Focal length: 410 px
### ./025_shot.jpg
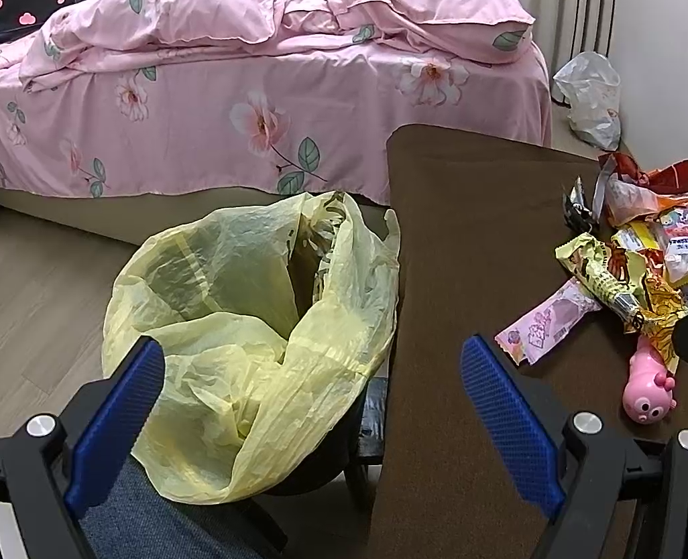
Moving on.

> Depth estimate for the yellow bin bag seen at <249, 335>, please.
30.0 cm
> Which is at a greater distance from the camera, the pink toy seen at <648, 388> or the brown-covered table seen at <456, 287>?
the brown-covered table
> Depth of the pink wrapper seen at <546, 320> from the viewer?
25.0 cm
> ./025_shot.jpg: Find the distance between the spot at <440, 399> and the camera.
23.7 cm
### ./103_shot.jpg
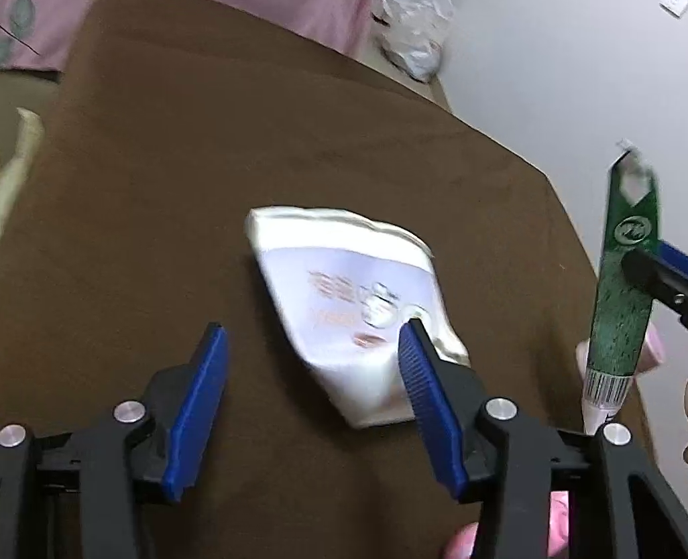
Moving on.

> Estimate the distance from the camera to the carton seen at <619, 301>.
18.2 cm
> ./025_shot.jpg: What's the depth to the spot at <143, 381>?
9.7 cm
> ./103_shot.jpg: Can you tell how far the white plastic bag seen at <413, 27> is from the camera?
147.7 cm
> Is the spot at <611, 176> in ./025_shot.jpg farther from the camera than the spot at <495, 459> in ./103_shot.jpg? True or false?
true
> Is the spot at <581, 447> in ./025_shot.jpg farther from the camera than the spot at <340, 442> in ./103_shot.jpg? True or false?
false
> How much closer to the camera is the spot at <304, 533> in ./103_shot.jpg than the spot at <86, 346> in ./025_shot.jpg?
73.4 cm
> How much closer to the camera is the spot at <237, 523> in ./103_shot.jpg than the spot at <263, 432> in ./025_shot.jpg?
11.4 cm
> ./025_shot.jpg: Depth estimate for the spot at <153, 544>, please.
19.4 cm
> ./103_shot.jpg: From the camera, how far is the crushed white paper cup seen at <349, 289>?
15.8 cm
